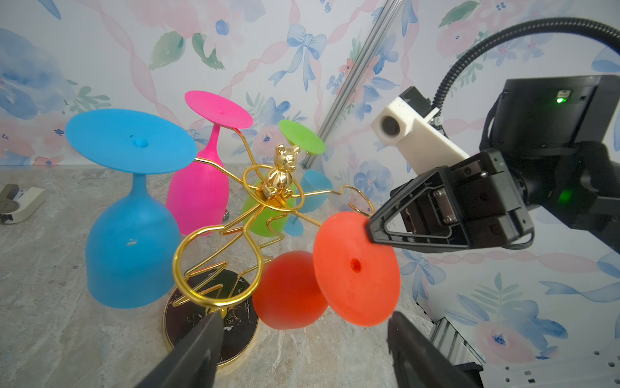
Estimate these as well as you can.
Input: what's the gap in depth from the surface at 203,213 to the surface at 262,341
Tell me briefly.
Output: By about 8.9 centimeters.
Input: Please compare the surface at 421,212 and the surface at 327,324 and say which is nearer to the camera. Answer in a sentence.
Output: Pretty sure it's the surface at 421,212.
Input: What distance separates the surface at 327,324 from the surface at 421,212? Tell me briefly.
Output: 37.7 centimeters or so.
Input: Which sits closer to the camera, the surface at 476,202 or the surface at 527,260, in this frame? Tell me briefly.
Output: The surface at 476,202, by the look of it.
